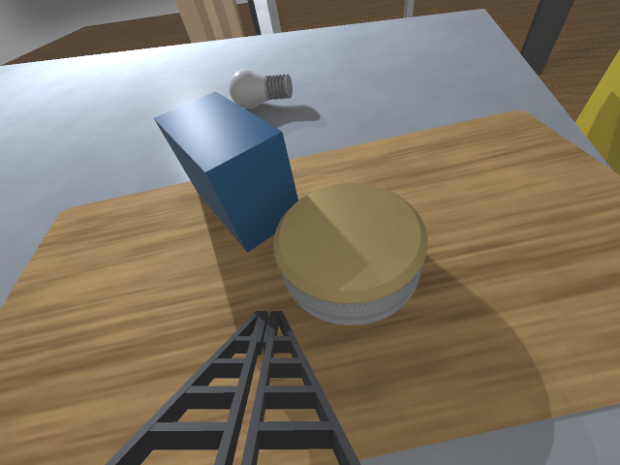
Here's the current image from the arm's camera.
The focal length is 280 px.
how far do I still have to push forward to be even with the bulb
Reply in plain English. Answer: Roughly 0.236m ahead of the tips.
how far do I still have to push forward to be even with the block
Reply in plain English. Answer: Roughly 0.039m ahead of the tips.
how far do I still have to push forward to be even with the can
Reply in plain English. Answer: Roughly 0.014m ahead of the tips.
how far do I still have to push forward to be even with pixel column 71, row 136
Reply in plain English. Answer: Roughly 0.278m ahead of the tips.
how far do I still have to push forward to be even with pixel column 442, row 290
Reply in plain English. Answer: Roughly 0.024m ahead of the tips.
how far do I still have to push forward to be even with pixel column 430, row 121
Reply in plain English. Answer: Roughly 0.175m ahead of the tips.
